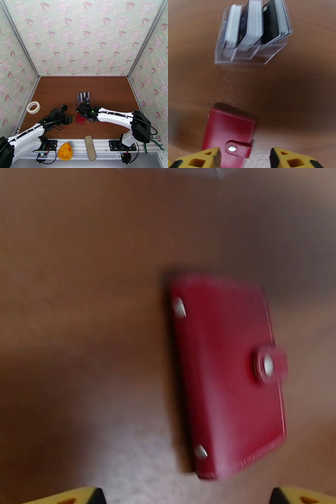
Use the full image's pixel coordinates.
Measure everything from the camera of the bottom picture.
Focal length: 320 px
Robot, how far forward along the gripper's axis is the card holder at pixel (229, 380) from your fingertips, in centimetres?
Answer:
about 8 cm
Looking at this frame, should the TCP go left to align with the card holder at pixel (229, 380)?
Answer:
no
